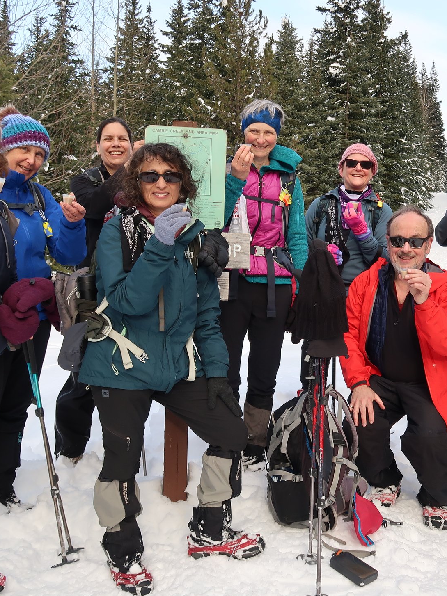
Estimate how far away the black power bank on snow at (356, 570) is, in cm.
337.5
